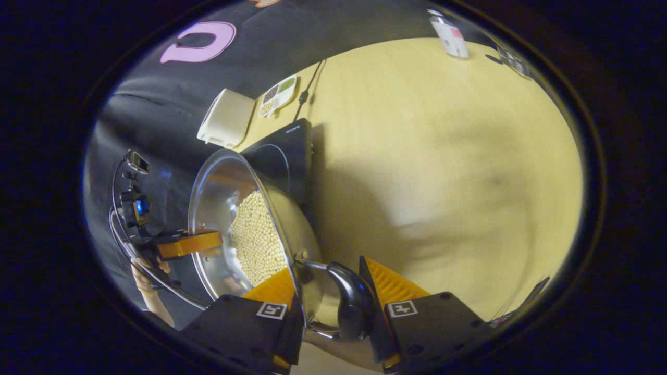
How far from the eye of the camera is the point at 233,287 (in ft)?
0.689

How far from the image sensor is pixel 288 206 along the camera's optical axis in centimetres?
12.2

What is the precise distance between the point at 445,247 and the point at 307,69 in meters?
0.386

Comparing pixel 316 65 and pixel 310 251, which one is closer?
pixel 310 251

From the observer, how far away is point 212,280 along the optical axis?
0.198 meters

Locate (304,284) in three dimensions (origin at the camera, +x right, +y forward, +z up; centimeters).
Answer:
(-1.9, 9.1, -6.7)

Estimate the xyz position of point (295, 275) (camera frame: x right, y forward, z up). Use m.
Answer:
(-0.023, 0.087, -0.057)

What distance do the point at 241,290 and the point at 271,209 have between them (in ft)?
0.809

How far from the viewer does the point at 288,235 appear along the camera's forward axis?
0.334ft

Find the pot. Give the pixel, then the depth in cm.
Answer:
[219, 193], 22.0 cm

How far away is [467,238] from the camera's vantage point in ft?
0.328

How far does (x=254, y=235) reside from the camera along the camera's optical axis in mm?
219

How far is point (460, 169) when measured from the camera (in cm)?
11.1

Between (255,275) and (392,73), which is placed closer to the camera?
(392,73)

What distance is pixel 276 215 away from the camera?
10.3 centimetres

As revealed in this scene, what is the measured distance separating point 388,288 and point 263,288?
0.077 metres

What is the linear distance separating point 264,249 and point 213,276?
0.477ft

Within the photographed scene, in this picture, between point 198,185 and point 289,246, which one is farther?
point 198,185
